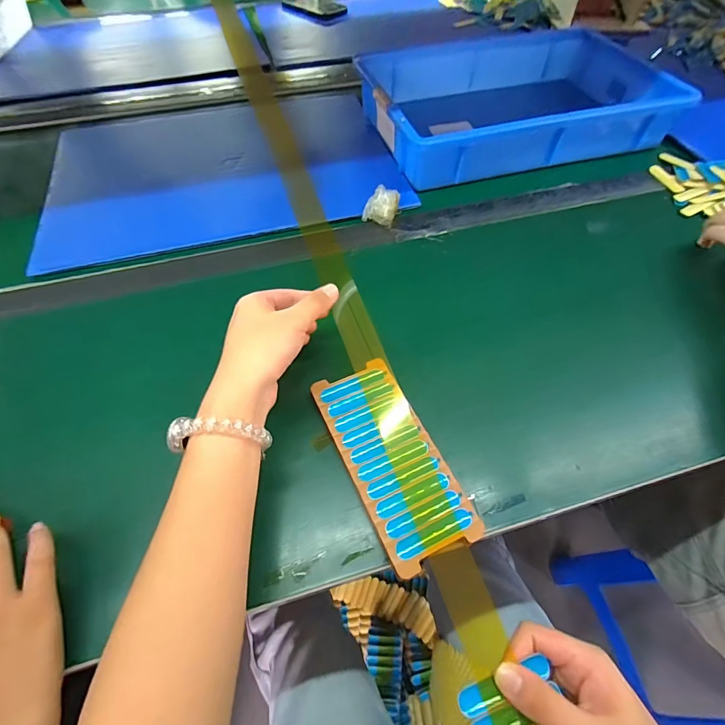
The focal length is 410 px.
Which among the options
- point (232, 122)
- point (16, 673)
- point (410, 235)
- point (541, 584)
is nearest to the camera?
point (16, 673)

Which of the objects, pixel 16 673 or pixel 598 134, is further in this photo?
pixel 598 134

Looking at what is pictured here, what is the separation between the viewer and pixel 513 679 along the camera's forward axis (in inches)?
9.65

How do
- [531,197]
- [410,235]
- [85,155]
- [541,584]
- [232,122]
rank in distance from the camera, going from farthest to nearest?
[541,584]
[232,122]
[85,155]
[531,197]
[410,235]

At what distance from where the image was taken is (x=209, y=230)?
1.923 feet

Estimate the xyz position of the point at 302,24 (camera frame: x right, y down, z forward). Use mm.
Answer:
(-147, -827, 1000)

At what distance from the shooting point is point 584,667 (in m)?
0.247

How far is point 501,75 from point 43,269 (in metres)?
0.789

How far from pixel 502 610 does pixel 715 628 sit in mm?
271

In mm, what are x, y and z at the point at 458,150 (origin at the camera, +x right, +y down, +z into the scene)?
(124, -275, 530)

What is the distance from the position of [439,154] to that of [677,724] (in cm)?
91.9

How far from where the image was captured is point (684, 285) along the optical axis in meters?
0.511

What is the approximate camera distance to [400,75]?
2.449ft

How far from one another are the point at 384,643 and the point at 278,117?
88.3cm

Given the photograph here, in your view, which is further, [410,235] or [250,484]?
[410,235]

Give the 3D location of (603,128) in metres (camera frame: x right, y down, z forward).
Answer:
(0.355, -0.344, 0.602)

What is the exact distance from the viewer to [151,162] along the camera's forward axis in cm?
68.5

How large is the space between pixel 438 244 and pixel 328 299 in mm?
235

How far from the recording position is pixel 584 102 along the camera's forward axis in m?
0.721

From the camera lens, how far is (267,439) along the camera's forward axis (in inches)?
11.35

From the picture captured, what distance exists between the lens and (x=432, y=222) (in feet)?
1.749

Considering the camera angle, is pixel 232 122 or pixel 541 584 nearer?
pixel 232 122

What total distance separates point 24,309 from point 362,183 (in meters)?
0.460
